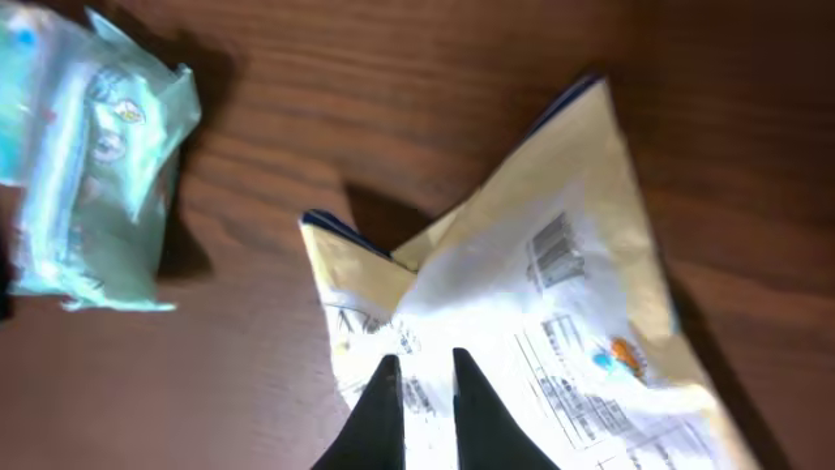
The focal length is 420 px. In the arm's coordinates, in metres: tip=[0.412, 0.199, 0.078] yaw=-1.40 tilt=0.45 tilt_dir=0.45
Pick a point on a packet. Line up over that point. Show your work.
Packet: pixel (123, 106)
Going straight down, the gripper lands at: (439, 321)
Offset right in the image ≈ -0.112 m
Offset up in the image ≈ 0.080 m
Image right, in the arm's axes = (cos(yaw), sin(yaw)) = (cos(-1.40), sin(-1.40)) = (0.170, -0.985)
Image up, in the arm's axes = (-sin(yaw), cos(yaw)) = (0.985, 0.170)
Move = offset right · image right + offset up · image up = -0.112 · (0.170, -0.985) + 0.080 · (0.985, 0.170) = (0.060, 0.124) m
New position = tip + move = (0.412, 0.199) + (0.060, 0.124) = (0.472, 0.323) m
Length of the move = √(0.060² + 0.124²) = 0.138 m
Already lined up (within 0.02 m)? 0.138 ≥ 0.02, so no
